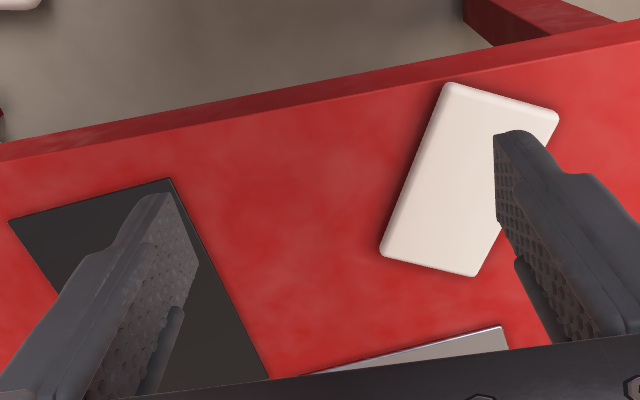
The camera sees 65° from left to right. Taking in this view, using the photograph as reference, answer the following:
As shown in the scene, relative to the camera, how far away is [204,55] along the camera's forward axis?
2.705 feet

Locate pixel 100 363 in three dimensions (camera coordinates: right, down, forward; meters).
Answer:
(-0.045, 0.034, 0.103)

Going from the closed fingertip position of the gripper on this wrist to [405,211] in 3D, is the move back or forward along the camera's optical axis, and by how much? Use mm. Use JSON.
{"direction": "forward", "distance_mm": 211}

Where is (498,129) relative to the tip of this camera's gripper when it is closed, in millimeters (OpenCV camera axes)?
(113, -48, 178)

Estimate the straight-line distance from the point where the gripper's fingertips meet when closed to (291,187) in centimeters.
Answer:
22.1

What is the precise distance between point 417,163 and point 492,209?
0.218 feet

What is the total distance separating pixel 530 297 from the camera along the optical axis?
11.8 cm

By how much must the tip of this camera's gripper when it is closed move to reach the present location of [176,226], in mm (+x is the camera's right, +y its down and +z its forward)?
(-48, 7, -1)

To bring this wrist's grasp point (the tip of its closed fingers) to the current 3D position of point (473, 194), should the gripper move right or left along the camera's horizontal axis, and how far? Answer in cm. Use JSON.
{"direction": "right", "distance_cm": 10.4}

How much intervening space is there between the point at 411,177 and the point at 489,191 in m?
0.056

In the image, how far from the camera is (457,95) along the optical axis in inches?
12.62

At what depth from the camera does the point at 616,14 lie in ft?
2.544

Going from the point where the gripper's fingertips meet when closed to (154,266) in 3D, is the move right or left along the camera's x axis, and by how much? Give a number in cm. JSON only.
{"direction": "left", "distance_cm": 4.8}

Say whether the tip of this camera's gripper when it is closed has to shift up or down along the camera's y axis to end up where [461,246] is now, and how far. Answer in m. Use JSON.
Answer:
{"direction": "down", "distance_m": 0.034}

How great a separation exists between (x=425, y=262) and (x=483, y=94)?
0.134 meters

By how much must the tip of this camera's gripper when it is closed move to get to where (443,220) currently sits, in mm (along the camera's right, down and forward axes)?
(86, 14, 213)

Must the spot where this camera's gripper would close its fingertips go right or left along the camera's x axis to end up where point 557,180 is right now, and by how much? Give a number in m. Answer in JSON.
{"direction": "right", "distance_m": 0.048}

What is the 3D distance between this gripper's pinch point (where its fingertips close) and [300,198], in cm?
22.5

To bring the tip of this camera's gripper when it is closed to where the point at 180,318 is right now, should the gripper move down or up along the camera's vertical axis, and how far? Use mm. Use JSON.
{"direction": "down", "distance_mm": 31}

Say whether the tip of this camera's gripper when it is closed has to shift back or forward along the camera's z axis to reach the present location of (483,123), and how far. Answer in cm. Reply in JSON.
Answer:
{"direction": "forward", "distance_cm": 17.6}
